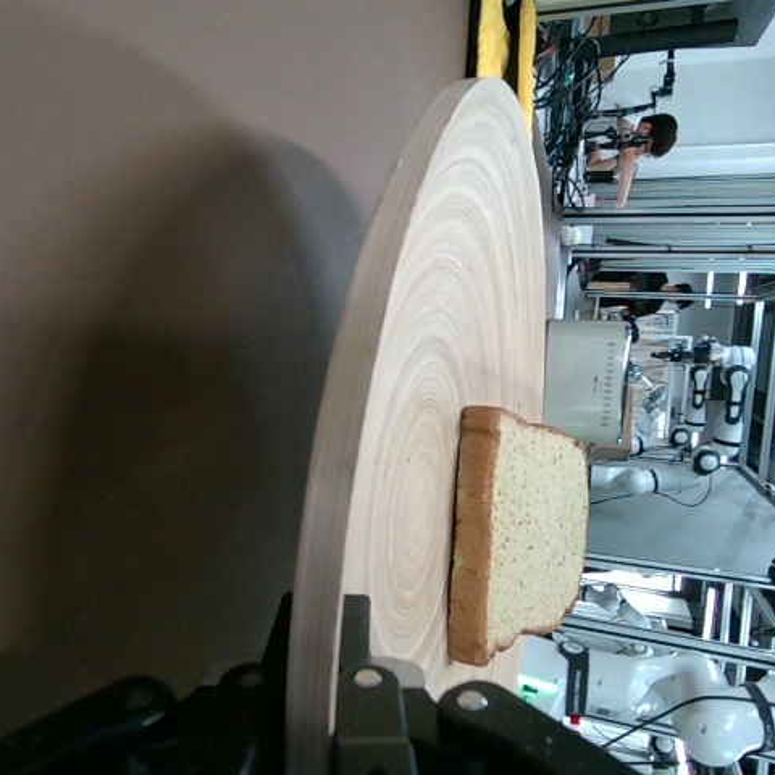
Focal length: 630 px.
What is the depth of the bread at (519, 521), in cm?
29.5
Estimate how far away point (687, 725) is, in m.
1.017
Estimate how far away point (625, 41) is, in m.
1.242
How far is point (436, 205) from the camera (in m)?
0.204
